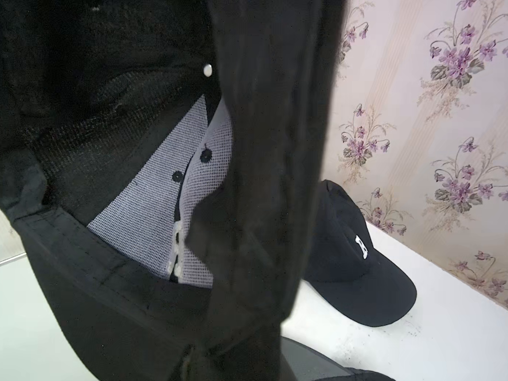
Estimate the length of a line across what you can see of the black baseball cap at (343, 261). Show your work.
Real size ≈ 13.2 cm
Edge pixels: (311, 285), (371, 242)
Size in pixels = √((371 − 311)² + (285 − 242)²) = 74 px
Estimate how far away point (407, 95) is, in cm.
48.9
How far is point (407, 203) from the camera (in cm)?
54.9
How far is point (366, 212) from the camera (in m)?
0.634
